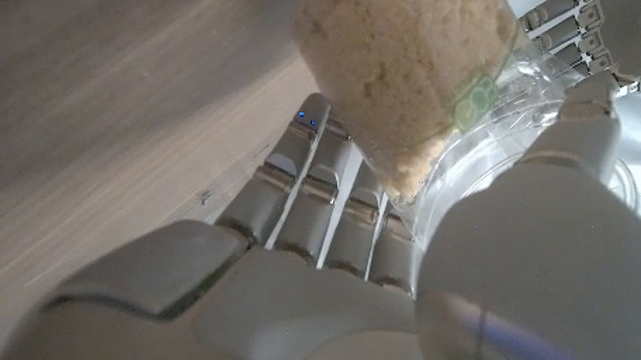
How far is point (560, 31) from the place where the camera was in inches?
11.08

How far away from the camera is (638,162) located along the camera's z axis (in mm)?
687

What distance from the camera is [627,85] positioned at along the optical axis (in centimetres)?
21.3

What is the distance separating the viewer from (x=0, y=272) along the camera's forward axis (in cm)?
15.4

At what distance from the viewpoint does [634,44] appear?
0.723 ft

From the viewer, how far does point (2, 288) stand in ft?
0.56

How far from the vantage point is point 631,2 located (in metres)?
0.23

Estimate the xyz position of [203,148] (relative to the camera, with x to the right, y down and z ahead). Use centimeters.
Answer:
(-6.9, -1.7, 20.3)

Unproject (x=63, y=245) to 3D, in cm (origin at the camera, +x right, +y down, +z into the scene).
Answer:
(-13.0, 3.2, 17.9)

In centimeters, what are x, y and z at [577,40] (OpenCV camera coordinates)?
(24.7, -12.4, 27.5)

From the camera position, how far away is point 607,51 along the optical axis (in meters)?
0.25

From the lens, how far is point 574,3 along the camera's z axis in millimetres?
268
